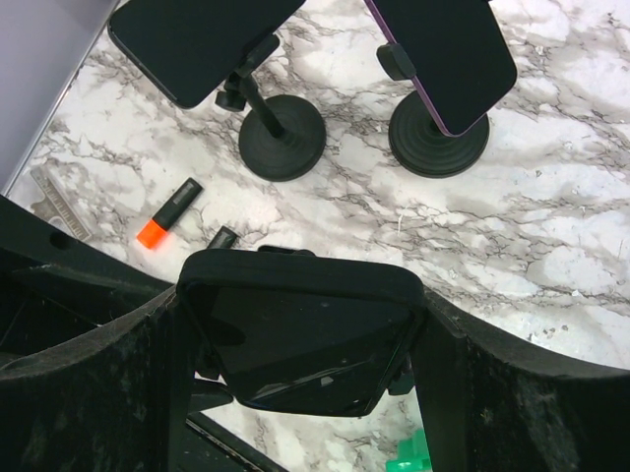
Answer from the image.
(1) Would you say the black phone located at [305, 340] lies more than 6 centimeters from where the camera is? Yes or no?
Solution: Yes.
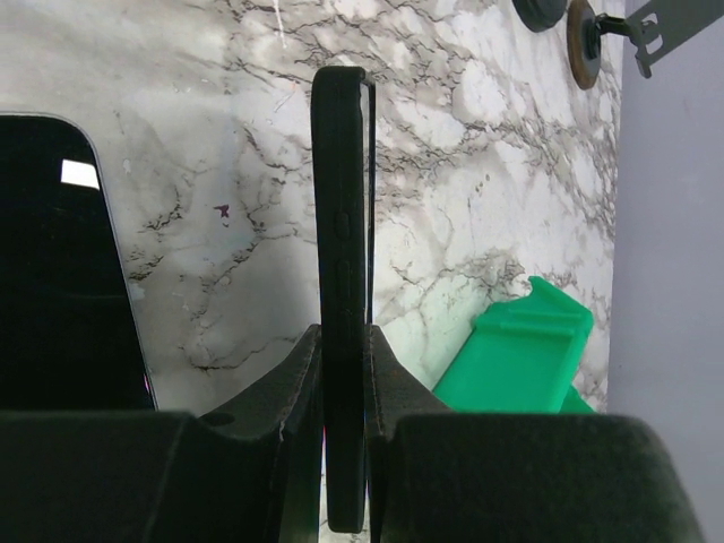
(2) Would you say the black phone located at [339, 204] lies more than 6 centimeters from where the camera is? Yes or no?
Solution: Yes.
